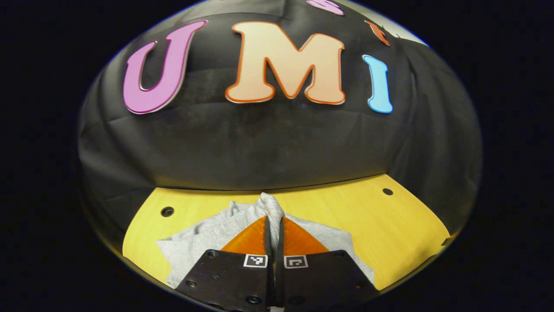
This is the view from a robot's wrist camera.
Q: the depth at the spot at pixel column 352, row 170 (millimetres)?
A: 506 millimetres
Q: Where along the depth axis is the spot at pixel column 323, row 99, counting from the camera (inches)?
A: 13.8 inches
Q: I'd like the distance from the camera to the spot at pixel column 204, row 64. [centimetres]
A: 22.9 centimetres
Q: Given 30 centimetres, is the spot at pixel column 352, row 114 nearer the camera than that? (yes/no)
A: No
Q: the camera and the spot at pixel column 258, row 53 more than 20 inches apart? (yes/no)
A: No
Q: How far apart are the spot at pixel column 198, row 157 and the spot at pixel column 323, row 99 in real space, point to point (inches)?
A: 16.1 inches
